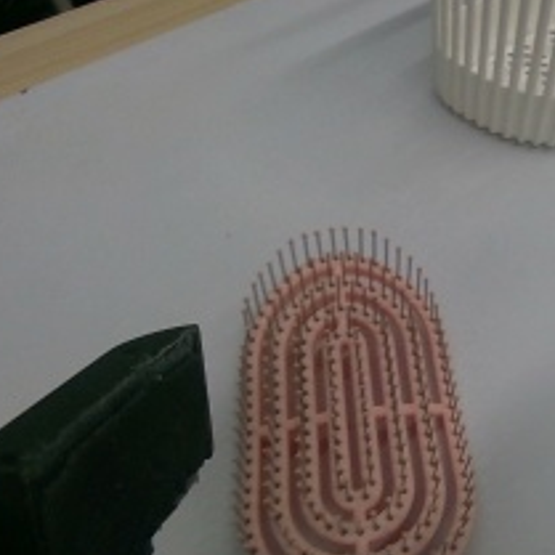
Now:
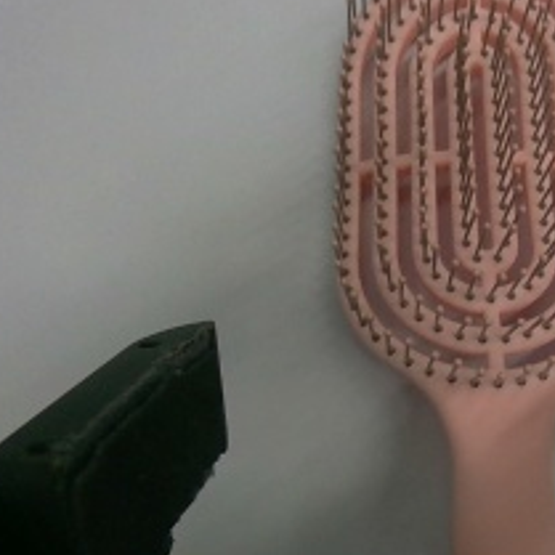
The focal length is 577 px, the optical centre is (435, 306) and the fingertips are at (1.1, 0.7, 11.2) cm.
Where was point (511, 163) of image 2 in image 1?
[373, 417]
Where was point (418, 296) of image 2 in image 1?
[304, 537]
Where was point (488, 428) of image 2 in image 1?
out of view
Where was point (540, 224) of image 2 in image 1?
[398, 463]
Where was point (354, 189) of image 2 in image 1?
[254, 450]
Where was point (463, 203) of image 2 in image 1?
[338, 454]
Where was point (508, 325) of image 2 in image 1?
[375, 552]
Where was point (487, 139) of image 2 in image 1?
[354, 400]
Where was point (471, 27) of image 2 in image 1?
[339, 316]
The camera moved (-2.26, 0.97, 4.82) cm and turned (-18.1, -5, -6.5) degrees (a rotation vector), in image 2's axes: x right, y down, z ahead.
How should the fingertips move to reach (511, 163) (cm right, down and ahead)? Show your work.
Match in image 1: (373, 417)
Lens distortion: small
With the camera's turn undone = (373, 417) rotated by (18.1, 5, 6.5) degrees = (423, 228)
Parallax in x = 423 - 511 = -88 px
Pixels from centre = 423 - 435 = -12 px
Depth = (focal length * move right - pixels from centre * move ahead) / parallax = (577 * (-2.26) - (-12) * 4.82) / (-88) = (-1304.02 - (-57.84)) / (-88) = -1246.18 / (-88) = 14.2 cm
Right of the camera = (x - centre x) * depth / focal length = (511 - 435) * 14.2 / 577 = 1.9 cm
Down from the camera = (y - centre y) * depth / focal length = (163 - 306) * 14.2 / 577 = -3.5 cm
From the fingertips = (right, down, depth) - fingertips = (1.9, -3.5, 14.2) - (1.1, 0.7, 11.2) = (0.8, -4.2, 3.0) cm
Between the fingers? no
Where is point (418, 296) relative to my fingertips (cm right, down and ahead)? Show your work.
Match in image 1: (304, 537)
Lens distortion: small
With the camera's turn undone = (304, 537) rotated by (18.1, 5, 6.5) degrees = (350, 330)
Parallax in x = 350 - 418 = -68 px
Pixels from centre = 350 - 435 = -85 px
Depth = (focal length * move right - pixels from centre * move ahead) / parallax = (577 * (-2.26) - (-85) * 4.82) / (-68) = (-1304.02 - (-409.7)) / (-68) = -894.32 / (-68) = 13.2 cm
Right of the camera = (x - centre x) * depth / focal length = (418 - 435) * 13.2 / 577 = -0.4 cm
Down from the camera = (y - centre y) * depth / focal length = (296 - 306) * 13.2 / 577 = -0.2 cm
From the fingertips = (right, down, depth) - fingertips = (-0.4, -0.2, 13.2) - (1.1, 0.7, 11.2) = (-1.5, -0.9, 2.0) cm
Between the fingers? no
